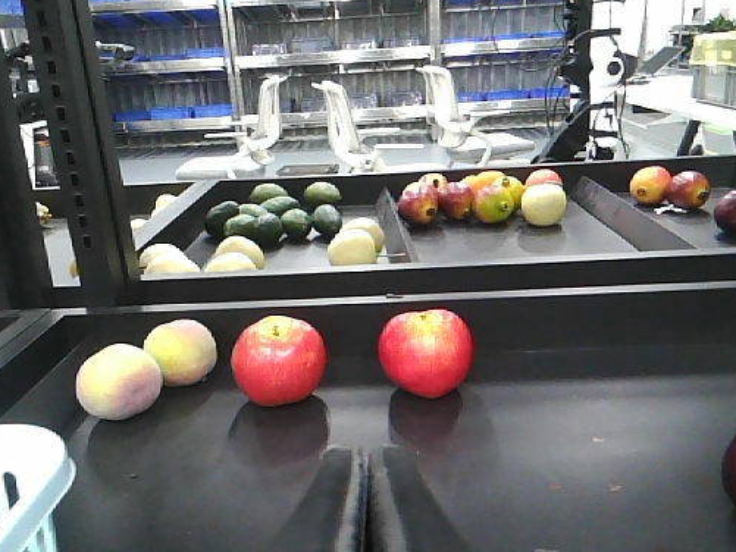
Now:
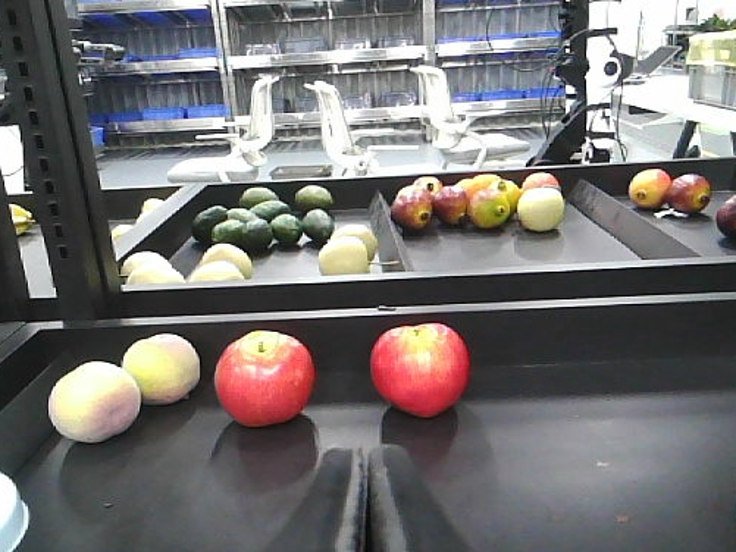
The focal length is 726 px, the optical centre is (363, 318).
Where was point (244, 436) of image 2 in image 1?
[260, 414]
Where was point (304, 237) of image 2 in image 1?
[313, 231]
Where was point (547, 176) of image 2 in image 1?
[549, 173]
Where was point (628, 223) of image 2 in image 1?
[628, 219]
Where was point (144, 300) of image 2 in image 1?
[163, 288]
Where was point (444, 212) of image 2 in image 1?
[449, 207]
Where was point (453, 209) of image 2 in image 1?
[458, 204]
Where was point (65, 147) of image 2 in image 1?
[89, 141]
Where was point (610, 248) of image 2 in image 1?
[610, 242]
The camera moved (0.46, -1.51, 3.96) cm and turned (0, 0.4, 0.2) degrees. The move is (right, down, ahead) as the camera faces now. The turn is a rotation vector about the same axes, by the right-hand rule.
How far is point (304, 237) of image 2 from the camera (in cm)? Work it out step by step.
In image 1: (313, 231)
Lens distortion: small
Without the rotation = (313, 231) rotated by (0, -0.4, -0.2) degrees = (308, 231)
Shift in y = 231 - 237 = -6 px, too small to triangulate
Depth ≈ 138.6 cm
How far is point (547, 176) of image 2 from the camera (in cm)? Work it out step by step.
In image 1: (549, 173)
Lens distortion: small
Without the rotation = (549, 173) rotated by (0, -0.4, -0.2) degrees = (543, 173)
Shift in x = 543 - 547 = -4 px, too small to triangulate
Depth ≈ 145.9 cm
